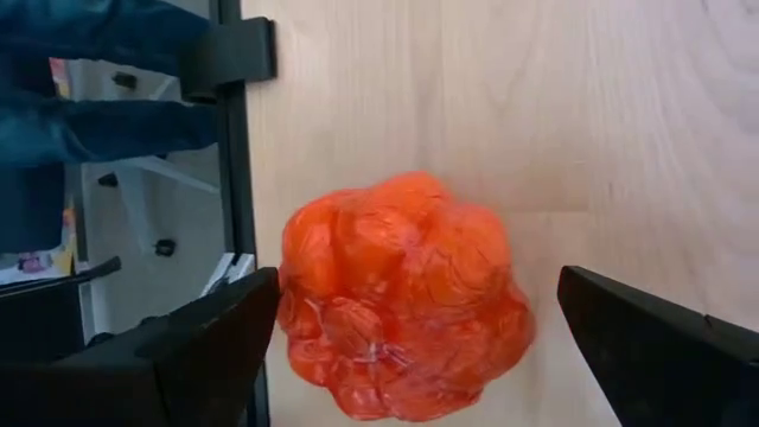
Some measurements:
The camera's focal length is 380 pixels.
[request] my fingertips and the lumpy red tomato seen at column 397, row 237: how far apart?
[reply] 1.7 cm.
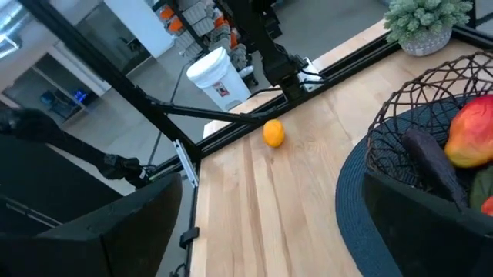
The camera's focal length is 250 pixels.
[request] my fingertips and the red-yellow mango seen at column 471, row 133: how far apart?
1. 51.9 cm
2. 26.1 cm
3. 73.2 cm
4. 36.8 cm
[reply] 4.
